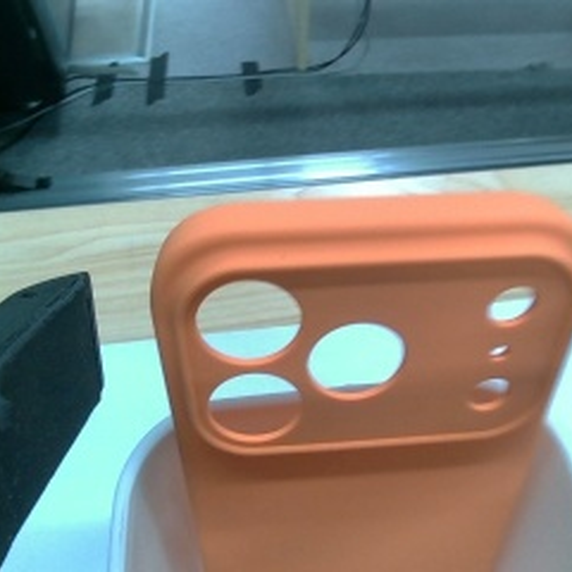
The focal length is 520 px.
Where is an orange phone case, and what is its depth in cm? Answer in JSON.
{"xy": [375, 487], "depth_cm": 11.5}
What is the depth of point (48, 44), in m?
1.219
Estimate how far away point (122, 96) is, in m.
1.432
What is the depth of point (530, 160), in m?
1.284
